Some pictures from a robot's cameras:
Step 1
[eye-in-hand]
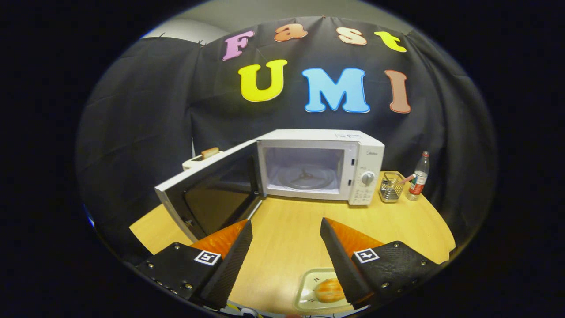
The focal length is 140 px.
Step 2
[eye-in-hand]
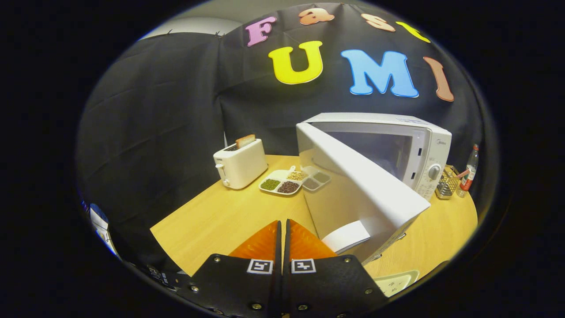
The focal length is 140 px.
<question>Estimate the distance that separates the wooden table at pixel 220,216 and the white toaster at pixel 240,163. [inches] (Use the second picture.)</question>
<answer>~8.7 inches</answer>
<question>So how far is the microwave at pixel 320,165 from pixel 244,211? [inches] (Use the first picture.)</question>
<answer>~16.0 inches</answer>
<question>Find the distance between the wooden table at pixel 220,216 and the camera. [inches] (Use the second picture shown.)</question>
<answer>~15.3 inches</answer>
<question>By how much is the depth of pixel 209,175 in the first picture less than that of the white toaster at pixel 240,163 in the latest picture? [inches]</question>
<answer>9.8 inches</answer>
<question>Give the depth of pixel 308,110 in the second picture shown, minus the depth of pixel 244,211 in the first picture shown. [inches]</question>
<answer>11.7 inches</answer>
